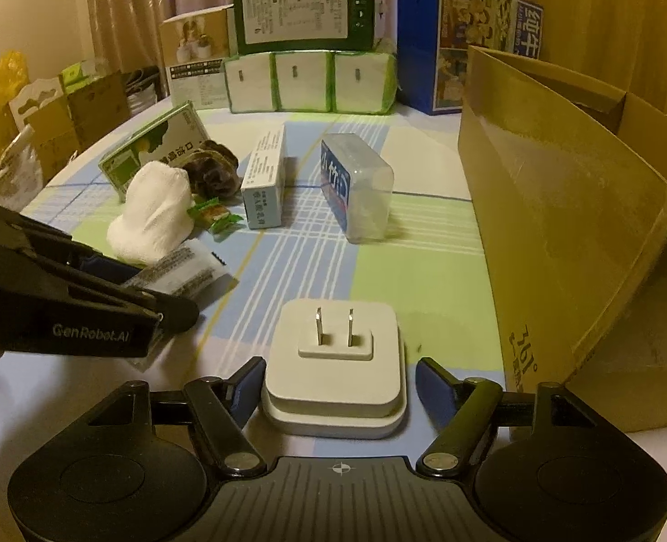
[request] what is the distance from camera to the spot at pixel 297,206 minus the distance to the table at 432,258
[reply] 5.4 cm
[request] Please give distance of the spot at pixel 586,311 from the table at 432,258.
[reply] 14.6 cm
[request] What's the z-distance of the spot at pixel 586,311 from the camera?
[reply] 8.7 cm
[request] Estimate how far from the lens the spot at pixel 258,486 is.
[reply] 4.9 cm
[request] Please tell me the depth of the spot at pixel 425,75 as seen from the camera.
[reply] 42.7 cm
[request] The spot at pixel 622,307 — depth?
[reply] 6.8 cm
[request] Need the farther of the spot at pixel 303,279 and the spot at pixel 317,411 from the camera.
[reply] the spot at pixel 303,279
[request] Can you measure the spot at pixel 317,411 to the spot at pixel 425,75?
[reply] 48.1 cm
